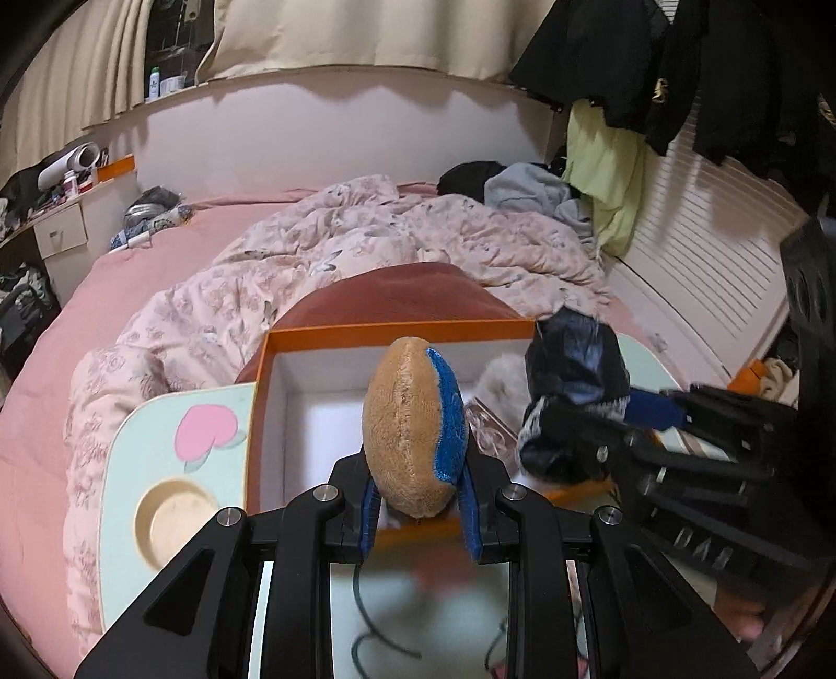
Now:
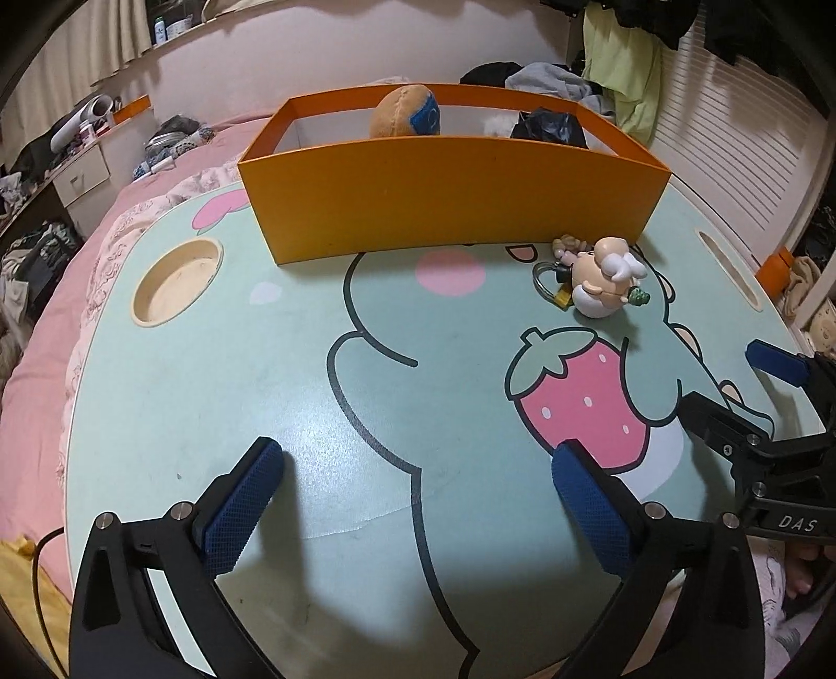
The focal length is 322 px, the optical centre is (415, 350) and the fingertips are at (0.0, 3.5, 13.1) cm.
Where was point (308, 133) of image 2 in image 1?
[296, 369]
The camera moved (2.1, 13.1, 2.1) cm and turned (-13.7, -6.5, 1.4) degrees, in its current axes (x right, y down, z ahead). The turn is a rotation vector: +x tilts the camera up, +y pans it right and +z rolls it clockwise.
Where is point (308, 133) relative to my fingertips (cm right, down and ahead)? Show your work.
Same point in image 1: (296, 369)
Lens distortion: too large to triangulate
Estimated depth: about 19.9 cm
Right of the camera: about -8.3 cm
Down from the camera: about -16.8 cm
Offset = (right, down, depth) - fingertips = (-8.3, -16.8, 19.9) - (0.0, 3.5, 13.1) = (-8.3, -20.3, 6.8) cm
If I closed now, would that point be between the fingertips? no
